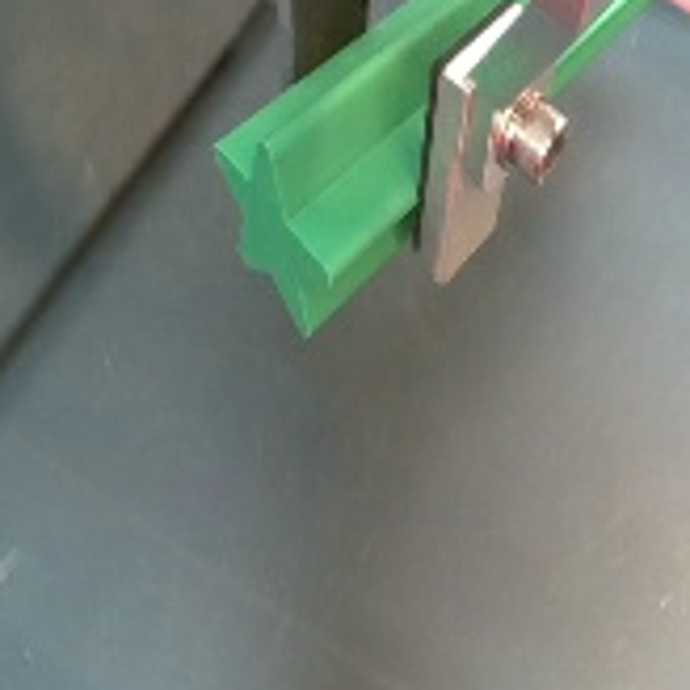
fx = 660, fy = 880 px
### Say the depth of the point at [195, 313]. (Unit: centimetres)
about 18.5 centimetres

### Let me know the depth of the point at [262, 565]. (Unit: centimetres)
about 15.5 centimetres

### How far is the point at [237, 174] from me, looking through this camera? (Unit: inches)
about 5.4 inches

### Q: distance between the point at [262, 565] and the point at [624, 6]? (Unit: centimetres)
about 15.1 centimetres

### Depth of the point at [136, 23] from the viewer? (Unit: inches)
about 7.9 inches

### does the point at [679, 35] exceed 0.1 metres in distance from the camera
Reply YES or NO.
YES

